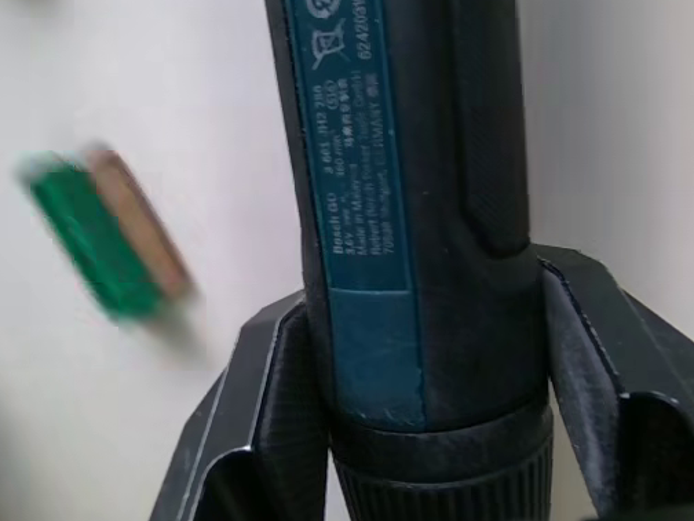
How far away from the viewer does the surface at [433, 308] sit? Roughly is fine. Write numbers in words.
seventy millimetres
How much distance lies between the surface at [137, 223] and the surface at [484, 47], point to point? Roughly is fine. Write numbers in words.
one hundred forty-six millimetres
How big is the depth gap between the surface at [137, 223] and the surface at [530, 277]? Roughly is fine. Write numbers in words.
one hundred eight millimetres
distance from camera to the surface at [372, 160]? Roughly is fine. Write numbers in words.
sixty-seven millimetres
